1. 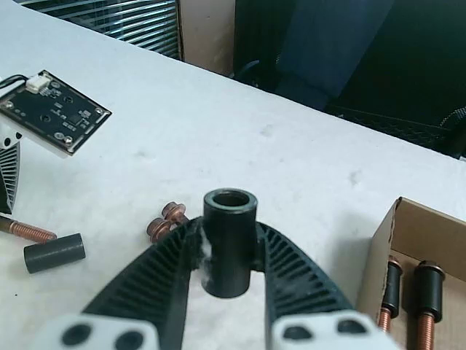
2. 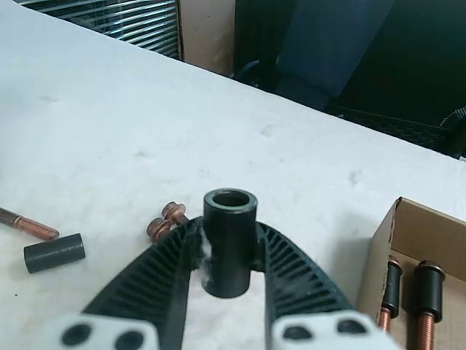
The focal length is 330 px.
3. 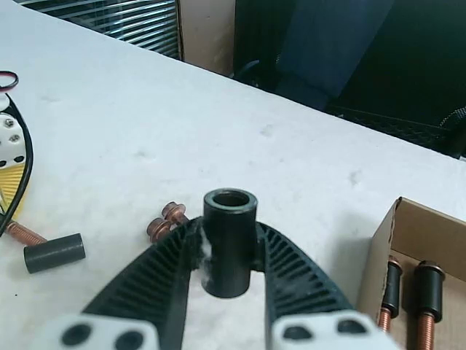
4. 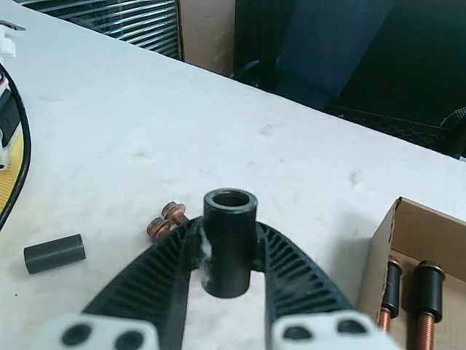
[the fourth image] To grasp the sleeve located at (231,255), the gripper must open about 2.2 cm.
